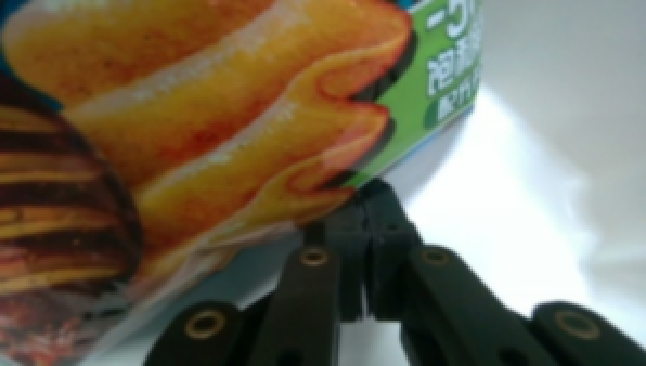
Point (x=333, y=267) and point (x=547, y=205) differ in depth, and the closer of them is point (x=333, y=267).
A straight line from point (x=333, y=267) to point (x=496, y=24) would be 4.3 inches long.
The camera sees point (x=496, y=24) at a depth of 4.7 inches.
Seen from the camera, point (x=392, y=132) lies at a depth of 3.8 inches.
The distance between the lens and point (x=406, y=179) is 5.0 inches.
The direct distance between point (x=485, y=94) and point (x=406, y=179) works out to 2.1 inches.
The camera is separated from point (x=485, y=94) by 5.5 inches.
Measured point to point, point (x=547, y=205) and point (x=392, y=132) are 3.1 inches apart.
